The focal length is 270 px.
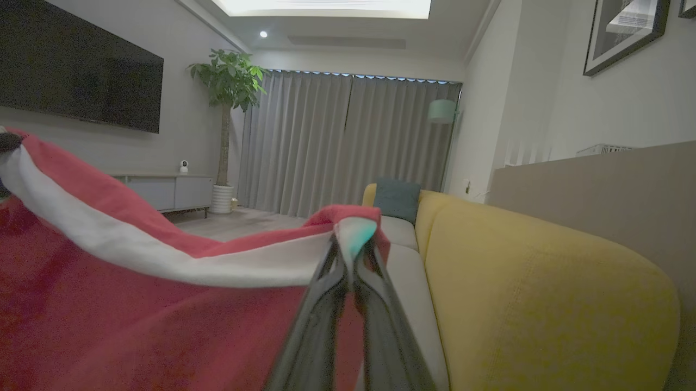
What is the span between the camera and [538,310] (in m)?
0.441

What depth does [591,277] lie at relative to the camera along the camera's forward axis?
424mm

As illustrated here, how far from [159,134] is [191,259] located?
328.3cm

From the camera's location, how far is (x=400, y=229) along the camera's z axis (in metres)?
2.100

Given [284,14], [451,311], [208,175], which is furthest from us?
[208,175]

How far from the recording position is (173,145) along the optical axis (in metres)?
2.875

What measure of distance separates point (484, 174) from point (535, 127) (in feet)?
1.283

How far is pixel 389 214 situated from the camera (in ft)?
8.918

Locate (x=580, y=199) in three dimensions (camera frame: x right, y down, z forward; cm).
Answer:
(68.0, -5.1, 76.5)

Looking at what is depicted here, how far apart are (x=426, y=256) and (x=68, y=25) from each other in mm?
2876

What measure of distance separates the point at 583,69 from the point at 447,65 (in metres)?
2.462

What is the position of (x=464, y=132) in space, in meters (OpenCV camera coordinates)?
(1.190, -0.869, 2.740)

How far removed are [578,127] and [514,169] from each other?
383 millimetres

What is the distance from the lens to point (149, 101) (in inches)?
96.31

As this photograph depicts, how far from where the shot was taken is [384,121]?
3669 millimetres

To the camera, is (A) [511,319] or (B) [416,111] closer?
(A) [511,319]

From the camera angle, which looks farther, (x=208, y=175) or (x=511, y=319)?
(x=208, y=175)

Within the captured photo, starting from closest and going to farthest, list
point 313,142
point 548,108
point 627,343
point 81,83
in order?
point 627,343 < point 548,108 < point 81,83 < point 313,142

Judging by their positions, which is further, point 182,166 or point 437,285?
point 182,166

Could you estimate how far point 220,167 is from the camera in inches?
136.73

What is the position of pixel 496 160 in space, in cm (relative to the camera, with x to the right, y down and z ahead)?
(91.5, -35.1, 164.5)

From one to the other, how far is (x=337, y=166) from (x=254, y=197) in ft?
4.551

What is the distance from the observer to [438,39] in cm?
303.8
